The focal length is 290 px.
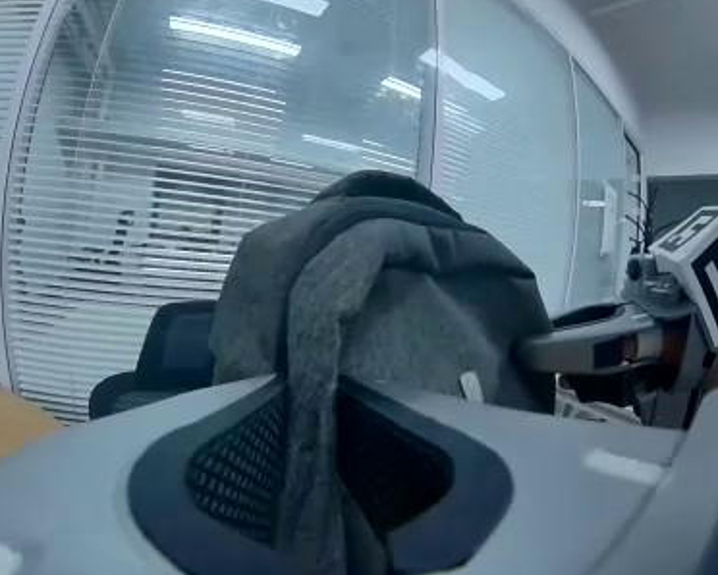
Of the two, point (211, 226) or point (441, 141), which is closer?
point (211, 226)

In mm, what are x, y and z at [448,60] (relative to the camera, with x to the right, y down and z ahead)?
(324, -716, 775)

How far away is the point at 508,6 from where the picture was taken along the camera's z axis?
89.9 centimetres

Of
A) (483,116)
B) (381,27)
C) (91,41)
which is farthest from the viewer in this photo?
(483,116)

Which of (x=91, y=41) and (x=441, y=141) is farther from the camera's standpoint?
(x=441, y=141)

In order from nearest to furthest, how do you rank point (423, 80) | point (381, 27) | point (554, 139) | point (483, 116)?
point (381, 27) → point (423, 80) → point (483, 116) → point (554, 139)

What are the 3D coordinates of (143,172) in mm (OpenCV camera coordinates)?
(-437, -227, 462)

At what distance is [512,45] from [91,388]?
6.012 feet

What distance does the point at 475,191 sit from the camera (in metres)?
0.927

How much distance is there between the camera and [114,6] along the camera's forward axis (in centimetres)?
31.1

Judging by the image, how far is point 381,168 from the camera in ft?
2.426

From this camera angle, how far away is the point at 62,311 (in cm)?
42.7

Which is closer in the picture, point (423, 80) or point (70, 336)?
point (70, 336)

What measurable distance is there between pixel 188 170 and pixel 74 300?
0.377 m

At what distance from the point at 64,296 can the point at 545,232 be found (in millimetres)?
1663

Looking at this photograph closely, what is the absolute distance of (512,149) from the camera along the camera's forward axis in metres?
1.003

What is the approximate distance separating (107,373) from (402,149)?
0.934 metres

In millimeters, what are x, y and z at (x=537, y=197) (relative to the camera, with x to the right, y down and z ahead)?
(770, -352, 1141)

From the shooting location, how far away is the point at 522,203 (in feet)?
3.553

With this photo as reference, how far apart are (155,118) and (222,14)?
309 millimetres

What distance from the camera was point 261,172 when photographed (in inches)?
23.23

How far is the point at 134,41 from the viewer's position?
1.201 ft

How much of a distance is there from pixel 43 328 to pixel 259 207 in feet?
1.848
